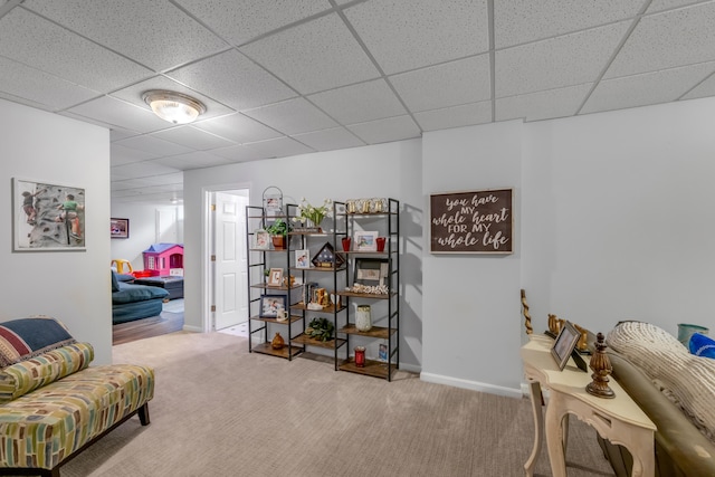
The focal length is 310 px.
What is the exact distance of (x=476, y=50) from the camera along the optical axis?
1692 millimetres

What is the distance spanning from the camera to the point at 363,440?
211 centimetres

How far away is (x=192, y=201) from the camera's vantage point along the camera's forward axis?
180 inches

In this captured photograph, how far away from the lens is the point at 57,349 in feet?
7.09

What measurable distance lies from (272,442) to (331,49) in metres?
2.50

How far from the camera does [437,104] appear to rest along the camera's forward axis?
7.80 feet

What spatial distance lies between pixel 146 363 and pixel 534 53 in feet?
14.6

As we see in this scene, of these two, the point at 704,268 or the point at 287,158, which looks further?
the point at 287,158

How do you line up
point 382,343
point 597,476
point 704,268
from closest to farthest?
point 597,476 < point 704,268 < point 382,343

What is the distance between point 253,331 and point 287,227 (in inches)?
57.4

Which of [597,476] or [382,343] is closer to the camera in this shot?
[597,476]

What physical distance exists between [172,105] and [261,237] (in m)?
1.91

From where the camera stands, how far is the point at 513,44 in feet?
5.37

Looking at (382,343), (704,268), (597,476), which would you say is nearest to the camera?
(597,476)

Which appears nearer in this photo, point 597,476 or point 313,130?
point 597,476

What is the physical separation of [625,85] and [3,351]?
4375 mm

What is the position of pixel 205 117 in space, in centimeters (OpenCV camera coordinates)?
(-130, -103, 262)

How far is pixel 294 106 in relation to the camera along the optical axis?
2.41 metres

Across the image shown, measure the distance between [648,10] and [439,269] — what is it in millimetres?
2103

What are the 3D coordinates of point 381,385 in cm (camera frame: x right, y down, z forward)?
(23, 139, 289)

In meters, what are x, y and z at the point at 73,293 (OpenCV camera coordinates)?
(-2.52, 0.49, 2.72)

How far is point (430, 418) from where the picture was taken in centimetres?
236

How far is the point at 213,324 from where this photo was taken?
457cm
